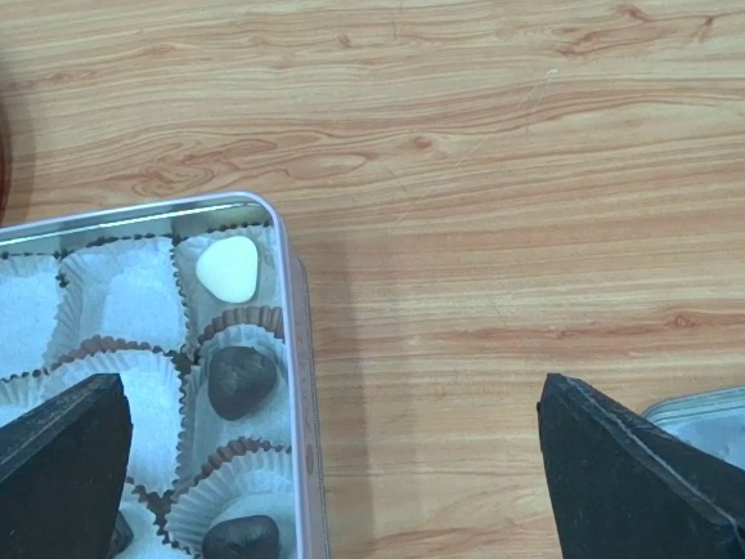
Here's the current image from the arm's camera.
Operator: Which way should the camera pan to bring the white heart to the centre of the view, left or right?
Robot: left
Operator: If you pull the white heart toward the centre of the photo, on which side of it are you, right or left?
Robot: right
